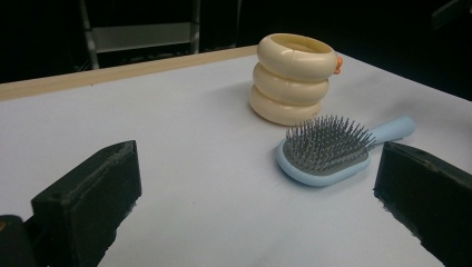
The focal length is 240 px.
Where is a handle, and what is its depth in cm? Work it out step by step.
Pixel: (397, 128)
Opposite edges: (390, 121), (397, 138)
Span in pixels = sqrt((397 - 390)^2 + (138 - 121)^2) = 18 px
True span ≈ 2.4 cm
Distance from the camera = focal length * true span / span in pixels = 240 * 2.4 / 18 = 32.0 cm
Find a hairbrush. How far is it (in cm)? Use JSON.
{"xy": [323, 154], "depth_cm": 24.3}
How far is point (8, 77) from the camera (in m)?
1.186
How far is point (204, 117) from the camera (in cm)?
32.0
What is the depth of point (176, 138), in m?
0.278
